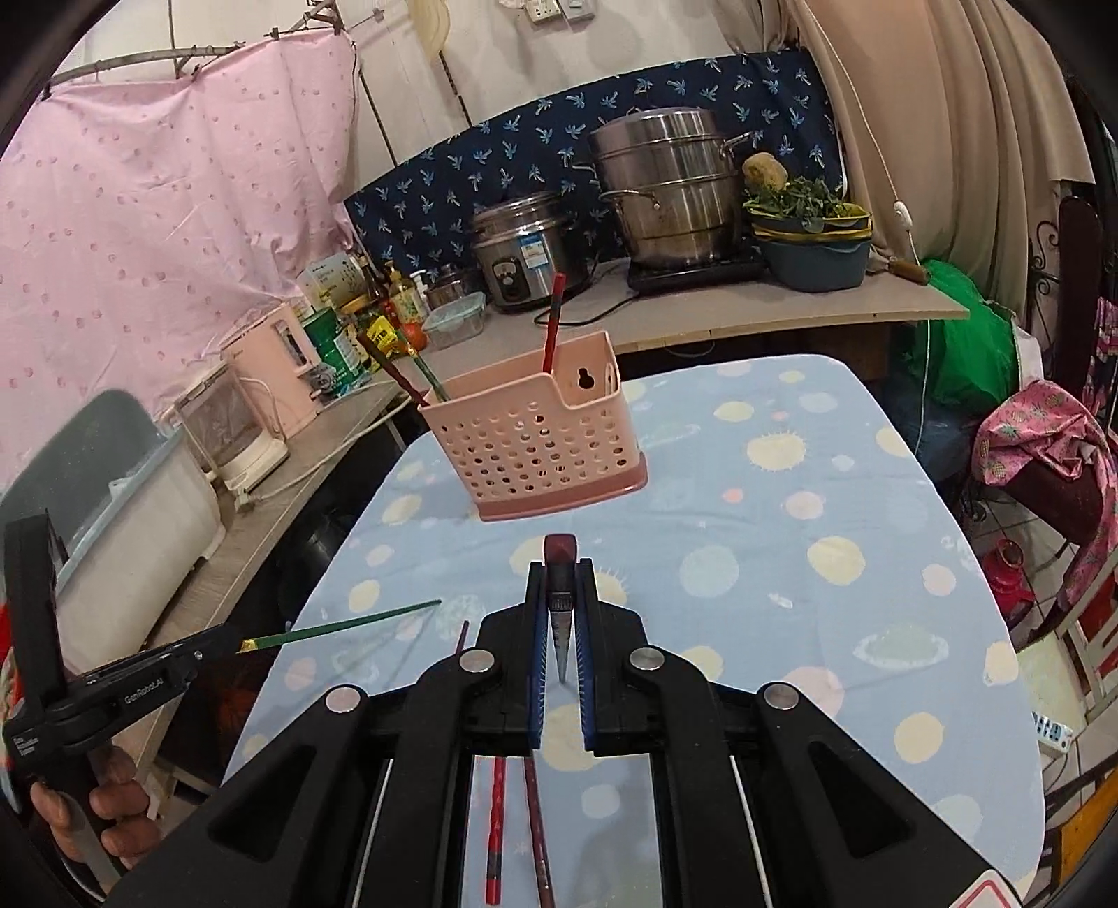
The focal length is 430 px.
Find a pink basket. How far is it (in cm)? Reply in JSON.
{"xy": [533, 443], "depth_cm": 39.6}
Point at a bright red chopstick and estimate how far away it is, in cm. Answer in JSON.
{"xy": [553, 323], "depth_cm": 36.9}
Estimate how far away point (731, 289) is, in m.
0.727
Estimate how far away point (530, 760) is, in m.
0.242
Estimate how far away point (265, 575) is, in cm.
67.7
